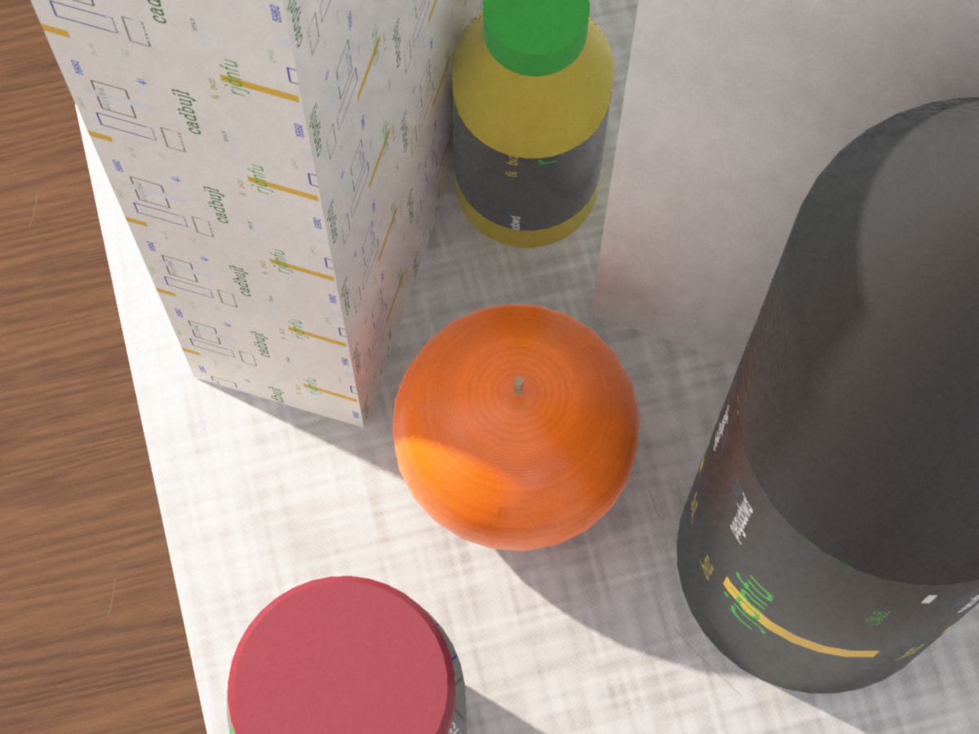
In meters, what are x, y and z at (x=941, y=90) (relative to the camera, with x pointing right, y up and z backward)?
(0.101, 0.062, -0.440)

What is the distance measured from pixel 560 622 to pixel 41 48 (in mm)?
1074

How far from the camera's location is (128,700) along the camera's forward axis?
54.87 inches

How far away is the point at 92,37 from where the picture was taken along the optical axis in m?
0.413

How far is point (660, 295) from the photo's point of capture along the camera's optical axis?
61.0 centimetres

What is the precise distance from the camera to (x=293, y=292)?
528 millimetres

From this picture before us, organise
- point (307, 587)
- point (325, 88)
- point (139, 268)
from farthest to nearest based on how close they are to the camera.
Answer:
point (139, 268) > point (307, 587) > point (325, 88)

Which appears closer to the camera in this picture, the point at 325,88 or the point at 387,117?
the point at 325,88

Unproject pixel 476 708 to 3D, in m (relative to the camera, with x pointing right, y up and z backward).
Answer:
(-0.004, -0.105, -0.604)

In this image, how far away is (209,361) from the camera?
24.21 inches

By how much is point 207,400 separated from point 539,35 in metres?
0.173

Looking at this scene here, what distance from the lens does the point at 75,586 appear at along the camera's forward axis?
1420 millimetres

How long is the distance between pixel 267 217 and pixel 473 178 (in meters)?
0.148

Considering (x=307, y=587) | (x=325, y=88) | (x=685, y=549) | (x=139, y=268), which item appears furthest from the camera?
(x=139, y=268)

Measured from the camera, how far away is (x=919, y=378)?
374 mm

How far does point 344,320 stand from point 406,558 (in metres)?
0.109

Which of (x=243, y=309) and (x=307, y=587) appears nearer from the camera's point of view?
(x=307, y=587)

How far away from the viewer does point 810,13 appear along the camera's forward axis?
43.0 centimetres

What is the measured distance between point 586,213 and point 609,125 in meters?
0.036

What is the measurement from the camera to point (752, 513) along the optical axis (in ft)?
1.596

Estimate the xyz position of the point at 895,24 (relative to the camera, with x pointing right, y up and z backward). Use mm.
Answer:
(87, 74, -421)

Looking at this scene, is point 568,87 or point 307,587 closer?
point 307,587

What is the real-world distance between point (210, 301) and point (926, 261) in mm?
251
